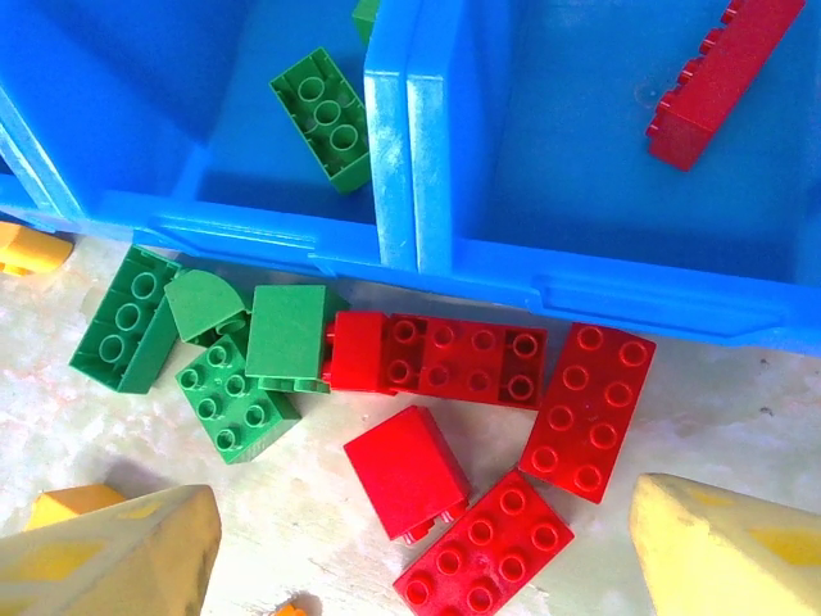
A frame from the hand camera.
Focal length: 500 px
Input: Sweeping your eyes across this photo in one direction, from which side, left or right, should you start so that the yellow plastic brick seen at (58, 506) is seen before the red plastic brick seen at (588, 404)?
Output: Left
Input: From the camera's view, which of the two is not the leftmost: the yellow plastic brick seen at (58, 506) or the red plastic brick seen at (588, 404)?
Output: The red plastic brick
